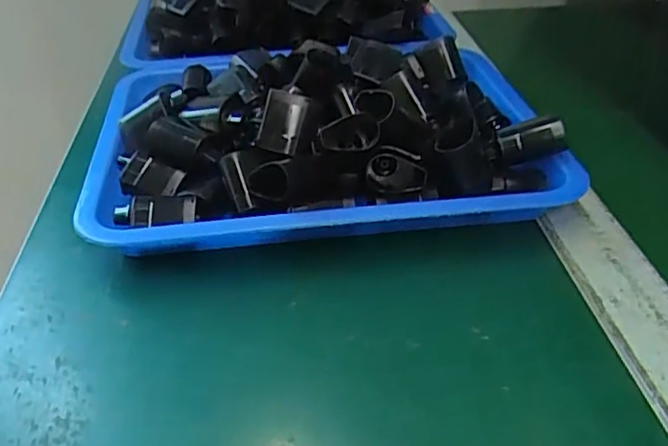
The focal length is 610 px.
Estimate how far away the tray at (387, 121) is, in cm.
46.5
